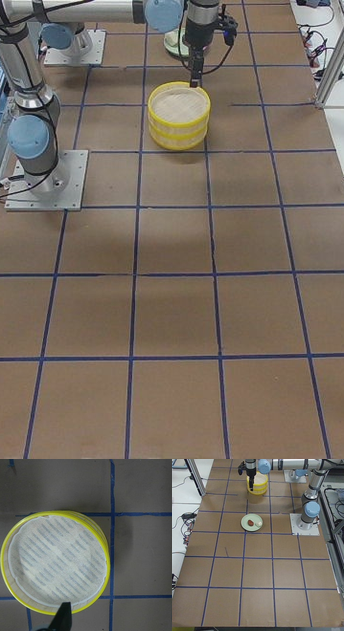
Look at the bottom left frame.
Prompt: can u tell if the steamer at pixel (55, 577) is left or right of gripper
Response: From what I can see, left.

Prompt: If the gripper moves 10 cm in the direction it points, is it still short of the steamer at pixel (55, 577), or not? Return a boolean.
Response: True

